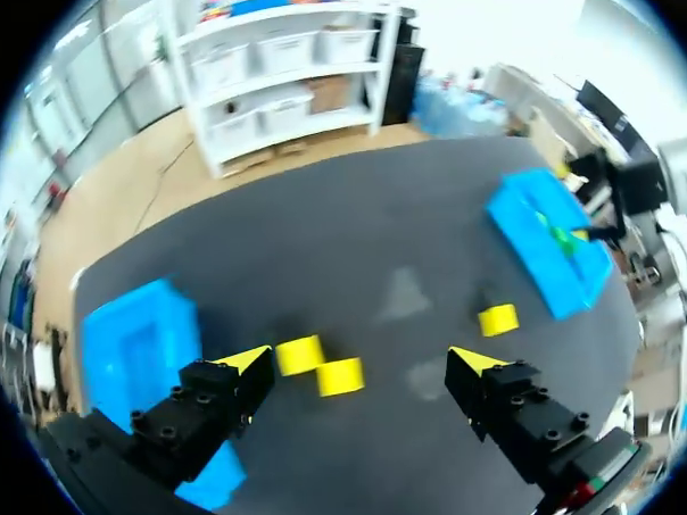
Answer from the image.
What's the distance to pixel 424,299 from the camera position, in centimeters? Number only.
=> 27.1
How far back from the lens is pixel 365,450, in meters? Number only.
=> 0.189
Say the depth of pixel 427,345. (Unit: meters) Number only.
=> 0.246
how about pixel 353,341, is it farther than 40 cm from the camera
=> No
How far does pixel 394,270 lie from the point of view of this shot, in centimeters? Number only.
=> 28.8
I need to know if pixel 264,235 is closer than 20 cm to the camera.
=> No
